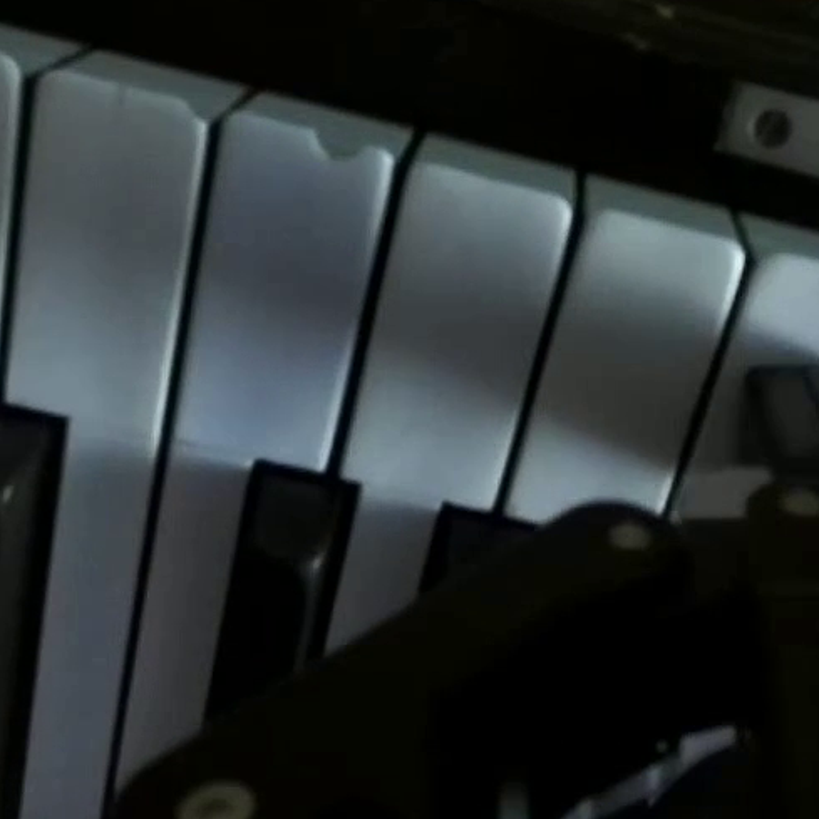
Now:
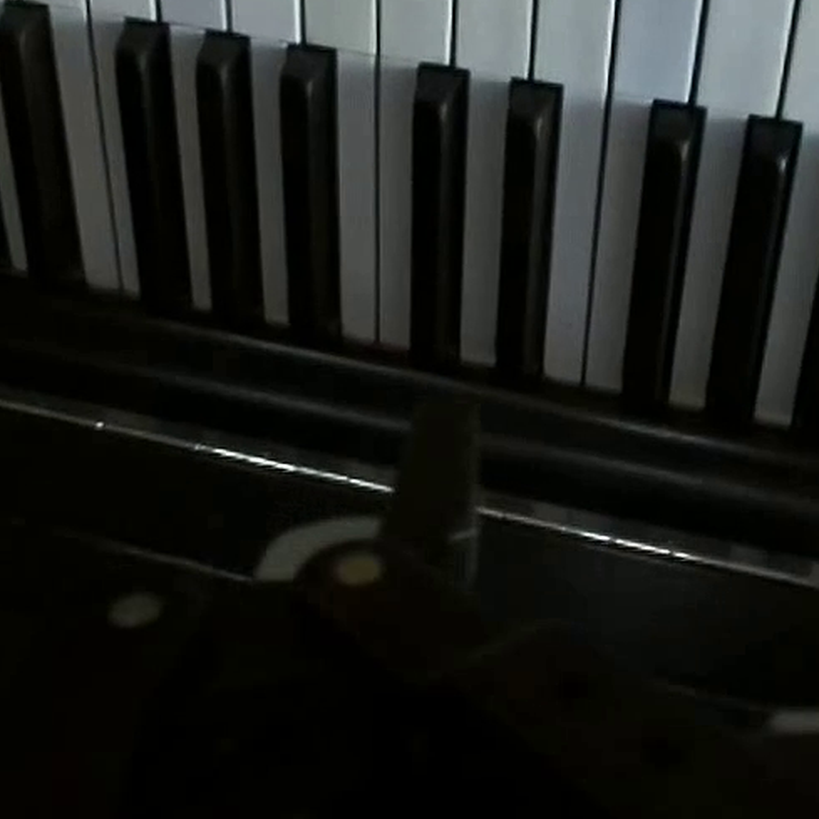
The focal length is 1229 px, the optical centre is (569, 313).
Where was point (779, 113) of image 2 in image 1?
[501, 503]
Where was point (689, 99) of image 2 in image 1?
[328, 465]
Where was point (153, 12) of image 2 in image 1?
out of view
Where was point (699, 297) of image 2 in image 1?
hidden
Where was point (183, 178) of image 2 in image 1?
out of view
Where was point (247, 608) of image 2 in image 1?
on the gripper
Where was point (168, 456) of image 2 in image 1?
out of view
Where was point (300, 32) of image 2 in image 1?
out of view
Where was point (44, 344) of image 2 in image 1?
out of view
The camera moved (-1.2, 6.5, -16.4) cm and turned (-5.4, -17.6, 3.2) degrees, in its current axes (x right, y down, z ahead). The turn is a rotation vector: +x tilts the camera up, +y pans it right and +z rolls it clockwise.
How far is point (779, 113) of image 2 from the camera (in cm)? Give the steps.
Match in image 1: (501, 503)
Lens distortion: small
Without the rotation = (501, 503) rotated by (5.4, 17.6, -3.2) degrees = (892, 382)
Disparity in y = 382 - 113 = 269 px
Pixels from centre = 382 - 313 = 69 px
Depth = (focal length × move down - pixels from centre × move ahead) / disparity = (1229 × 6.5 - 69 × (-16.4)) / 269 = (7988.5 - (-1131.6)) / 269 = 9120.1 / 269 = 33.9 cm
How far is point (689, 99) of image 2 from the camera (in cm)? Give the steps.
Match in image 1: (328, 465)
Lens distortion: small
Without the rotation = (328, 465) rotated by (5.4, 17.6, -3.2) degrees = (715, 349)
Disparity in y = 349 - 99 = 250 px
Pixels from centre = 349 - 313 = 36 px
Depth = (focal length × move down - pixels from centre × move ahead) / disparity = (1229 × 6.5 - 36 × (-16.4)) / 250 = (7988.5 - (-590.4)) / 250 = 8578.9 / 250 = 34.3 cm
